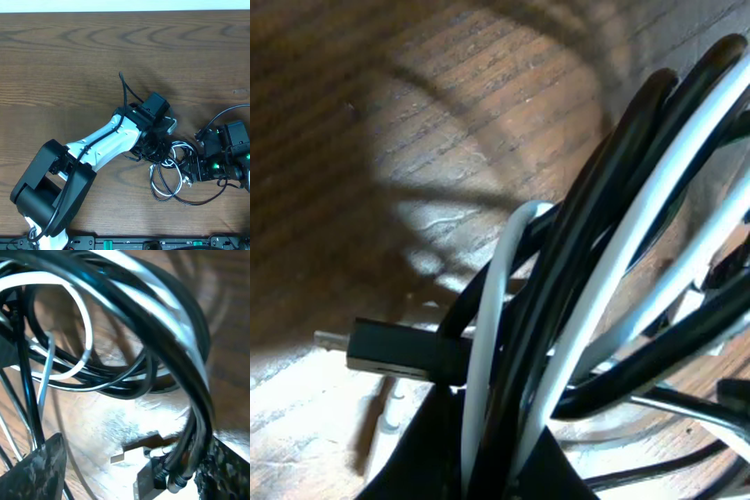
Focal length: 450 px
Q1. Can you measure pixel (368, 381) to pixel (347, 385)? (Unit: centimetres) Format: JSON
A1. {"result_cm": 0.5}

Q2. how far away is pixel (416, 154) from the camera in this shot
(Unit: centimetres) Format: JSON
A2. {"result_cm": 9.8}

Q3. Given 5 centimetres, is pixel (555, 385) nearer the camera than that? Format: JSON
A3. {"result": false}

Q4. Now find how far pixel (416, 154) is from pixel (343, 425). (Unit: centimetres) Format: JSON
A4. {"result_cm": 7.1}

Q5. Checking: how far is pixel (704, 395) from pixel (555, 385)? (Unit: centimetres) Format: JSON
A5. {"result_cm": 15.2}

